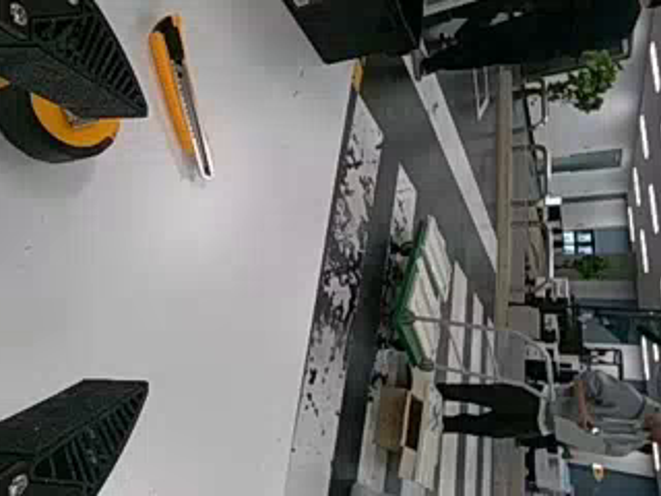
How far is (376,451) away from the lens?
8.772 ft

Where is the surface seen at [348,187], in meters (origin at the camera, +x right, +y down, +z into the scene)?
(0.094, -0.337, 2.492)

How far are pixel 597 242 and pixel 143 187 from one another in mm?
12686

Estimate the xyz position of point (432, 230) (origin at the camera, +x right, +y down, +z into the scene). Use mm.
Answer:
(718, -124, 3203)

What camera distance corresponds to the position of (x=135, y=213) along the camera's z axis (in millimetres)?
378

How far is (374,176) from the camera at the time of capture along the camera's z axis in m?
2.830

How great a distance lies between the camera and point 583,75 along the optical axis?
7.790 m

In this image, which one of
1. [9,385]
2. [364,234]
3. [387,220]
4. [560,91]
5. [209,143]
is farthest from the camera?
[560,91]

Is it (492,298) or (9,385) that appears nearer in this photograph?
(9,385)

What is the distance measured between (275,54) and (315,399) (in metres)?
1.767

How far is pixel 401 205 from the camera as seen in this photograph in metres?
3.252

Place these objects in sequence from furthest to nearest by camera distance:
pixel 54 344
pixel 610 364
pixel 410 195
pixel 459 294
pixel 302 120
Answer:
pixel 610 364
pixel 459 294
pixel 410 195
pixel 302 120
pixel 54 344

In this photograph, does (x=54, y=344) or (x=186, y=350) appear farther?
(x=186, y=350)

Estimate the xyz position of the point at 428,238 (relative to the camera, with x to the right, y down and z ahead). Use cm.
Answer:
(65.8, -6.3, 306.1)

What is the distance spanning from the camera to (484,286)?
589.5cm

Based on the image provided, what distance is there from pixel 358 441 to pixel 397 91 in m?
2.407

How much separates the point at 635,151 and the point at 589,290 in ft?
11.140

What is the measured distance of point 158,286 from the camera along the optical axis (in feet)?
1.299

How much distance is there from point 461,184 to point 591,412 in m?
2.770

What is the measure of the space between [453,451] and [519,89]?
7255 millimetres

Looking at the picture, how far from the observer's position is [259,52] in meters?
0.550

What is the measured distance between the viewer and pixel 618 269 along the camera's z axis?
11013 mm

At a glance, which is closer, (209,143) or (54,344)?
(54,344)
